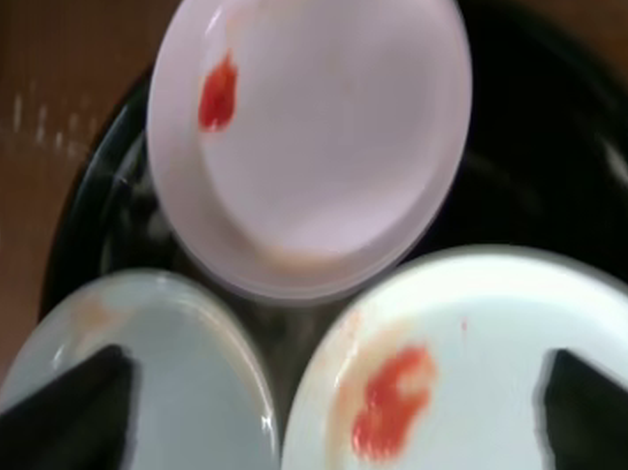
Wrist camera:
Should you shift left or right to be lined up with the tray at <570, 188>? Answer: From what I can see, right.
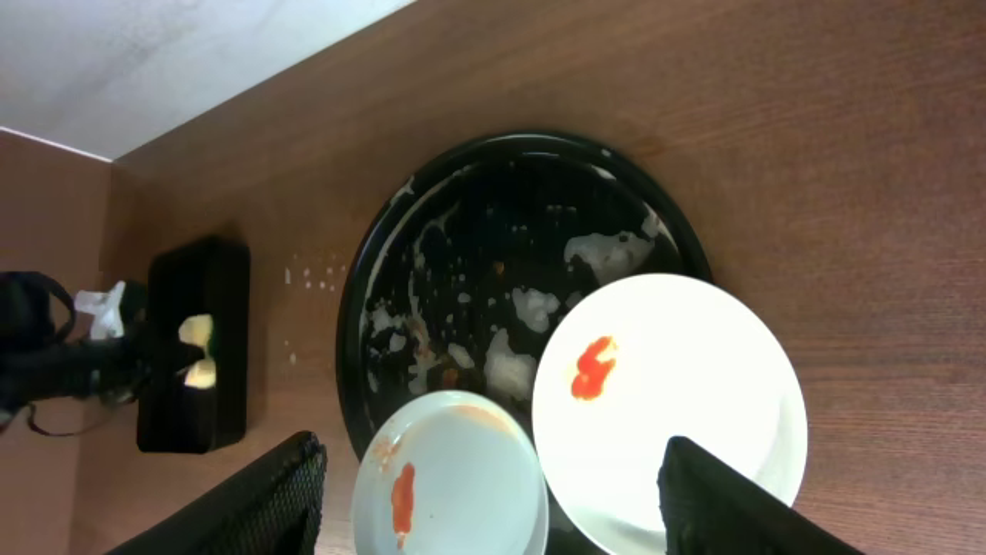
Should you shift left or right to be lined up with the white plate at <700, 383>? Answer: From what I can see, right.
